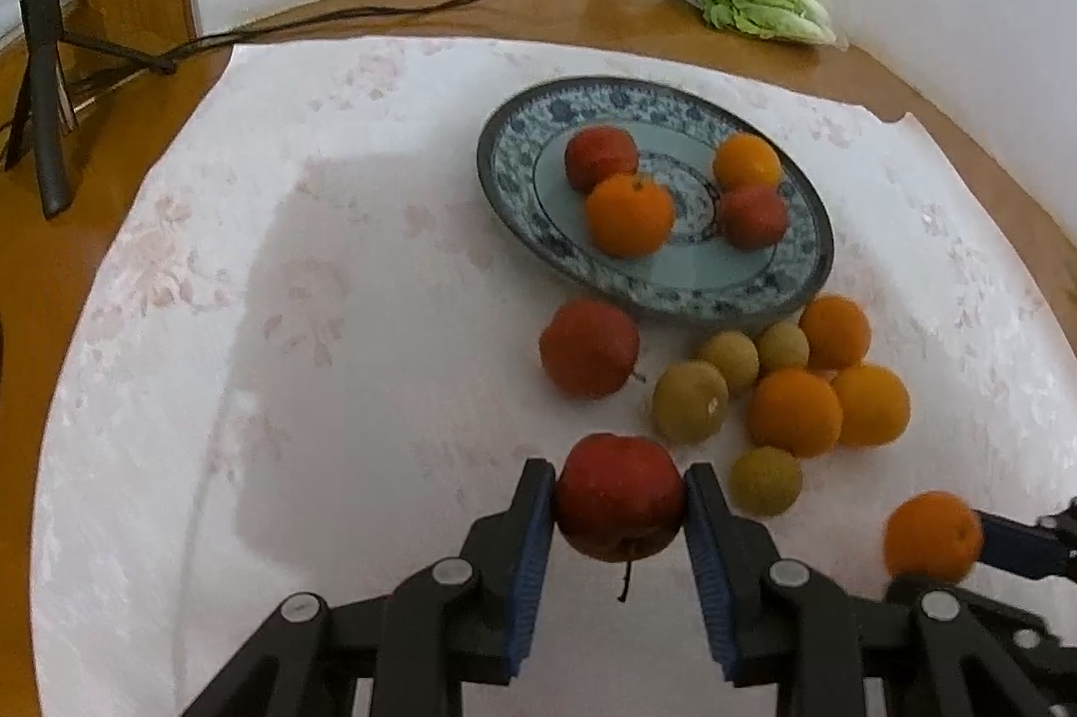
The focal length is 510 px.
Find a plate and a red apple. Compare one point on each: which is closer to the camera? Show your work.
Plate: pixel (702, 281), depth ≈ 21.4 cm
Red apple: pixel (618, 502), depth ≈ 10.4 cm
Compare the depths: 10.4 < 21.4
Closer: red apple
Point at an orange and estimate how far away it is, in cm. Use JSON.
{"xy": [933, 532], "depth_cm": 12.4}
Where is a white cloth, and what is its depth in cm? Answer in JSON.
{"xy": [300, 386], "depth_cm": 14.8}
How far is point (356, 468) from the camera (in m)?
0.14
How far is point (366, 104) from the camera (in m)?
0.24
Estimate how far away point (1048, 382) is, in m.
0.26
